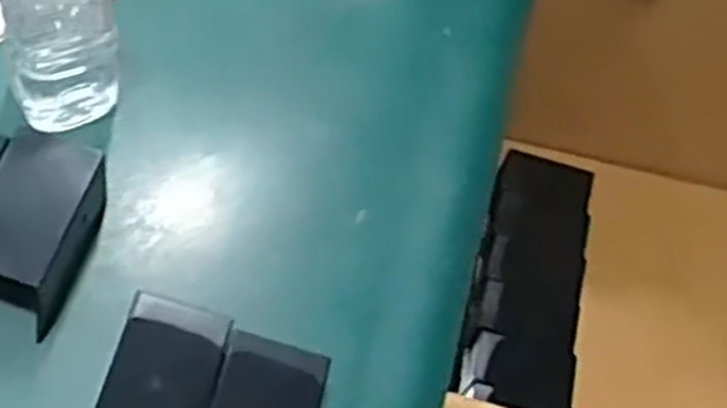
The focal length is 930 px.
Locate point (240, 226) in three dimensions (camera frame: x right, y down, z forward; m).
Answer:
(-0.078, 0.014, 0.584)

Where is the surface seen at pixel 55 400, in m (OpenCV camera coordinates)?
(-0.171, 0.110, 0.494)

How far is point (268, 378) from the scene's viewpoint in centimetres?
47.9

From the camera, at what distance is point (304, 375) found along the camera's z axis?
483 mm

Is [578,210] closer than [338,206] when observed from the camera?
No

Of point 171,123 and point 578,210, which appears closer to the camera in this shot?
point 171,123

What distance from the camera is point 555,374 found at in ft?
3.06

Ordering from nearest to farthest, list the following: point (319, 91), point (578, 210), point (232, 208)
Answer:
point (232, 208) < point (319, 91) < point (578, 210)

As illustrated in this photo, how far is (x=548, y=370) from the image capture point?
93.3cm

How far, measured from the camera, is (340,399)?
52.9 cm

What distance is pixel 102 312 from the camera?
1.723 feet

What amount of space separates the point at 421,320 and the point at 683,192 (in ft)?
1.84

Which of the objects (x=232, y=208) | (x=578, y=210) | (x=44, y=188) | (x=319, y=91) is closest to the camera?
(x=44, y=188)

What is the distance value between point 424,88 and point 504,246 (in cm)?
35.3

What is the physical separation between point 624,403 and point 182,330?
71.4cm

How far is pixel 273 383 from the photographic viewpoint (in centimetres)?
48.0

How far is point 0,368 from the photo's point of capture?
0.50 meters

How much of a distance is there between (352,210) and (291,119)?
8.1cm

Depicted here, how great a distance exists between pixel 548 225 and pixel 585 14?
218mm

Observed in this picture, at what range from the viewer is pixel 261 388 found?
0.48 meters

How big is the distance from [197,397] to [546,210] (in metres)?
0.62

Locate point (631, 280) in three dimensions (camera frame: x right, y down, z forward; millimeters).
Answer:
(288, 87, 1095)
